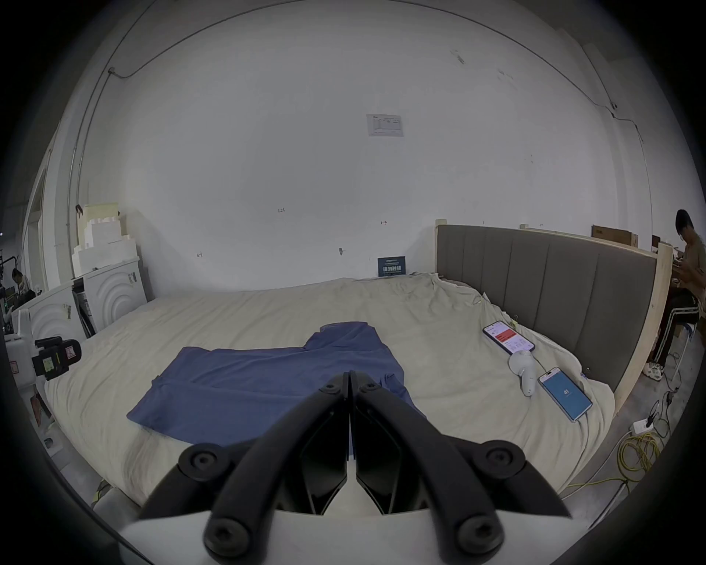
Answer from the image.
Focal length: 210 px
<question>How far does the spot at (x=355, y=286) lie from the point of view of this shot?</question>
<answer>approx. 42.9 in</answer>
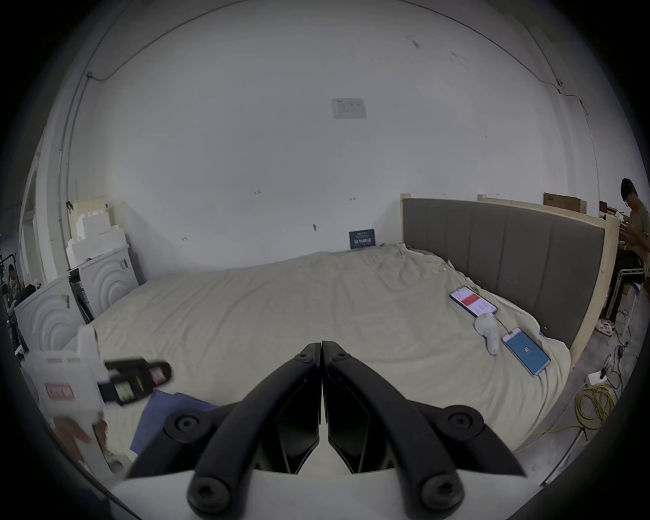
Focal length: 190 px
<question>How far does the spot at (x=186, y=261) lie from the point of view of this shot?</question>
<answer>approx. 48.6 in</answer>
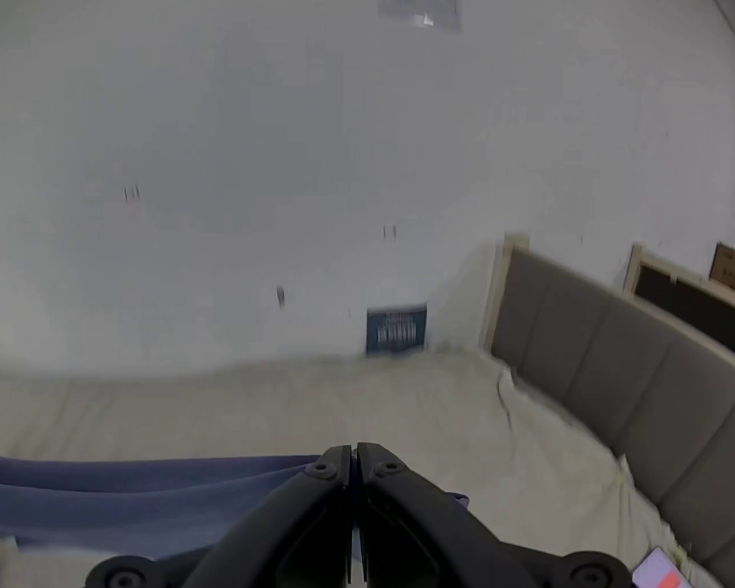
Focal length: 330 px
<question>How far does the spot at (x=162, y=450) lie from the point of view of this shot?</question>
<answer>approx. 19.1 in</answer>
